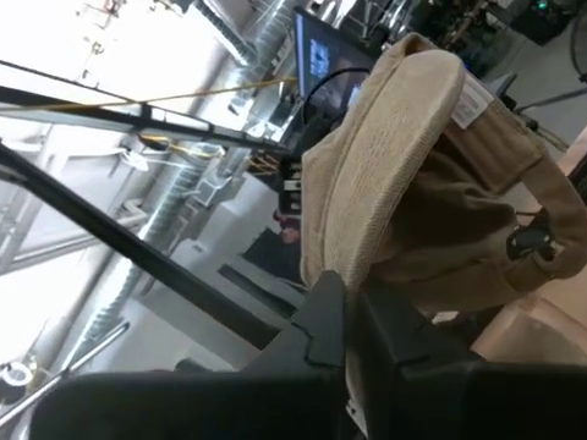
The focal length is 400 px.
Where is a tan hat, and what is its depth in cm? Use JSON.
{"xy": [417, 251], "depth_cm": 13.8}
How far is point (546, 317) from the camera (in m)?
0.56
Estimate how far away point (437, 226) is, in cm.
13.7
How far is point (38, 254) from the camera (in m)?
3.33
